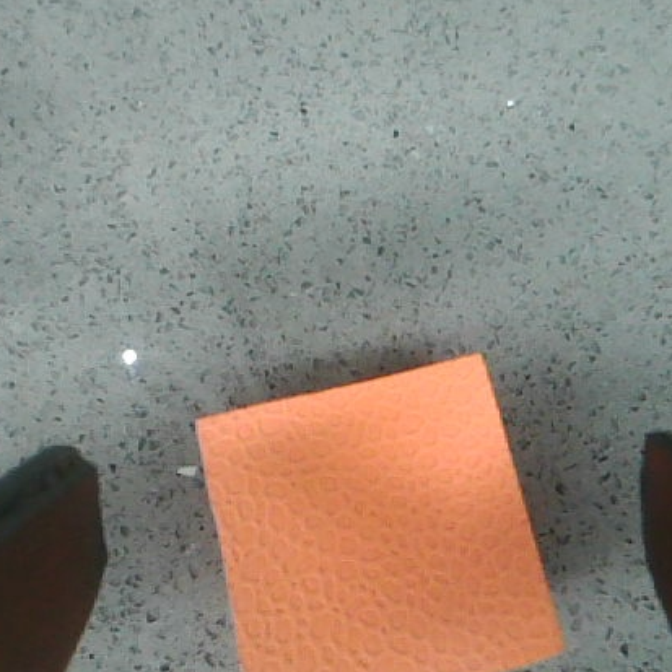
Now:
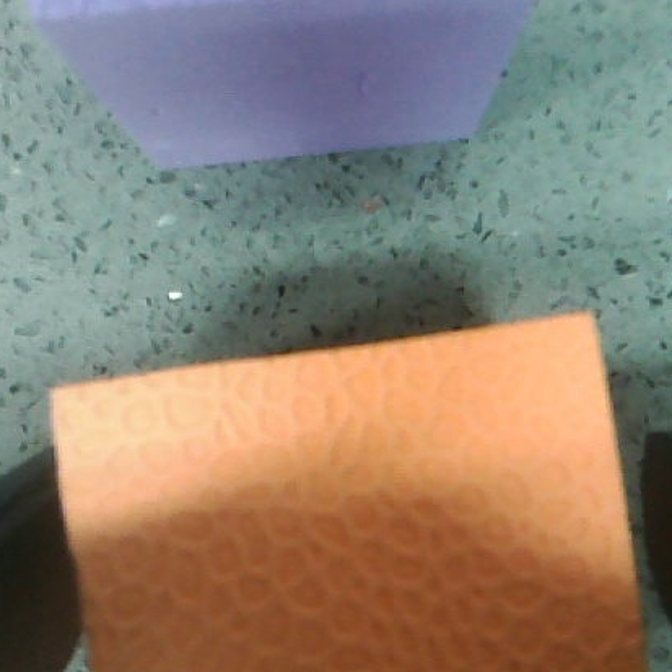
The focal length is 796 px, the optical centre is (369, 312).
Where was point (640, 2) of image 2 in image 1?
out of view
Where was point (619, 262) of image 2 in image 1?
out of view
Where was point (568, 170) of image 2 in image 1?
out of view
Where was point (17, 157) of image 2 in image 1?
out of view
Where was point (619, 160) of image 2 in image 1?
out of view
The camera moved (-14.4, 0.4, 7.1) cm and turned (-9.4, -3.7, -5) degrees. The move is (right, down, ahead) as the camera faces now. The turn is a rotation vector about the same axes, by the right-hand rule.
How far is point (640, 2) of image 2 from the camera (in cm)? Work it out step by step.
Match in image 1: out of view, so can't triangulate
Depth by eye ≈ 15.5 cm
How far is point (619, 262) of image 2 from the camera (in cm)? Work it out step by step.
Match in image 1: out of view, so can't triangulate
Depth by eye ≈ 14.9 cm
